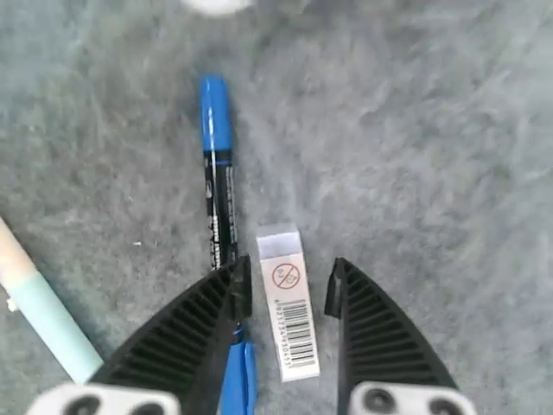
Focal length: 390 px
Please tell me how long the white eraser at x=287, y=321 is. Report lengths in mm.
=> Somewhere around 63 mm.
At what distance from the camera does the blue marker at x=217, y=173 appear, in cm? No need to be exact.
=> 14 cm from the camera.
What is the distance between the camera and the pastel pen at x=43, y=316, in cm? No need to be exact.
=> About 15 cm.
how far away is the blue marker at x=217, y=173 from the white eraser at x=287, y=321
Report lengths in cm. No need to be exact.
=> Straight line: 6 cm.
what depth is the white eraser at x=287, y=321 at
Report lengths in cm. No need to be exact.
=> It's roughly 16 cm from the lens.
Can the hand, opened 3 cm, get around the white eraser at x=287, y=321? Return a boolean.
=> True
